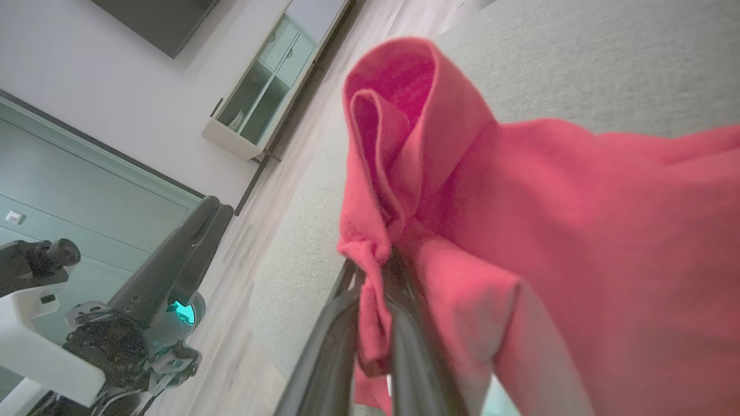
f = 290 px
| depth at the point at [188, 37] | 1876 mm |
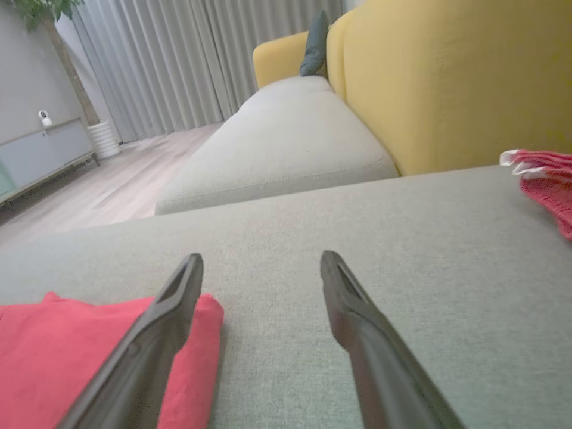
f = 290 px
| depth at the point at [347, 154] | 653 mm |
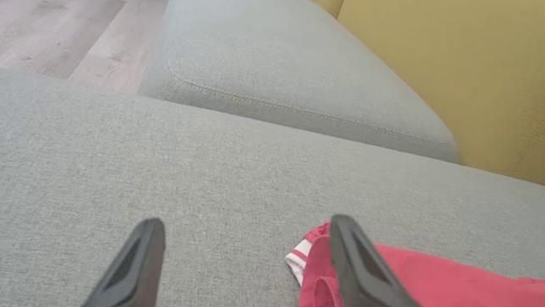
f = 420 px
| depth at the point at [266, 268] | 261 mm |
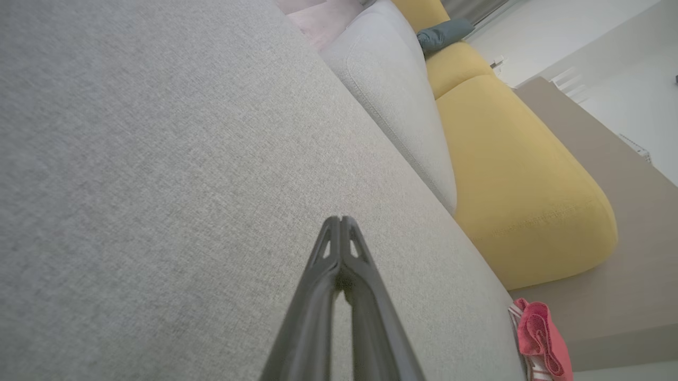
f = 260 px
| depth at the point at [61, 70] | 122 mm |
